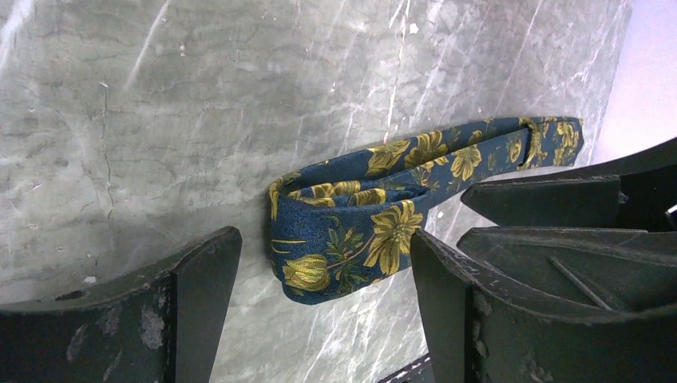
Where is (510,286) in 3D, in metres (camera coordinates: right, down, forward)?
(0.043, 0.023, 0.084)

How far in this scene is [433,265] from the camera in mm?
111

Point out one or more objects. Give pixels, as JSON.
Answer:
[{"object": "floral tie", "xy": [351, 231]}]

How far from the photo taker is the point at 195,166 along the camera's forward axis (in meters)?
0.139

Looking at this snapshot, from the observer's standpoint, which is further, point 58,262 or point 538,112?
point 538,112

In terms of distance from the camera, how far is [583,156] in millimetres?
564

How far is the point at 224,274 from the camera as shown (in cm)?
12.9

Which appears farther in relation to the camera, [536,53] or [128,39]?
[536,53]

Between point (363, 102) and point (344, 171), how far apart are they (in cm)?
4.2

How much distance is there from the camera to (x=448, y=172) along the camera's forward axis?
243mm

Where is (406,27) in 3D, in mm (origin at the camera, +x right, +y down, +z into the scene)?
(42, -100, 206)

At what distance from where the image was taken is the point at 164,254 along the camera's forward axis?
13.8 centimetres

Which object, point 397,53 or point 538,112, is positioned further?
point 538,112

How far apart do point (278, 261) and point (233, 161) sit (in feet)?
0.155

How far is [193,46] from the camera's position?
12.9 cm

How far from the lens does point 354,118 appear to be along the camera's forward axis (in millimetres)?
193

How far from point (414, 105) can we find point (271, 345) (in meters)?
0.171

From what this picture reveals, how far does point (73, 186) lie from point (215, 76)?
2.51 inches
